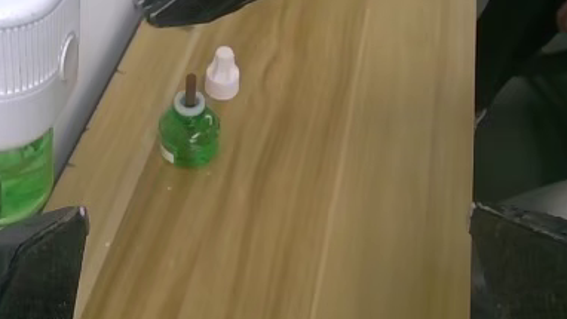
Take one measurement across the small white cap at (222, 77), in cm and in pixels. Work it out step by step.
Physical size ≈ 4.0 cm
Edge pixels: (222, 46), (222, 100)
Size in pixels = 100 - 46 = 54 px
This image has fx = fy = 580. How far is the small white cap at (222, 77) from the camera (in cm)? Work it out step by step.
Depth = focal length × physical size / size in pixels = 580 × 4.0 / 54 = 43.0 cm
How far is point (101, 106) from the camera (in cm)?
45.9
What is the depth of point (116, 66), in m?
0.49
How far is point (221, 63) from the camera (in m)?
0.42
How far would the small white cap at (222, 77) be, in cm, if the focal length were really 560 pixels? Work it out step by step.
Depth = focal length × physical size / size in pixels = 560 × 4.0 / 54 = 41.5 cm
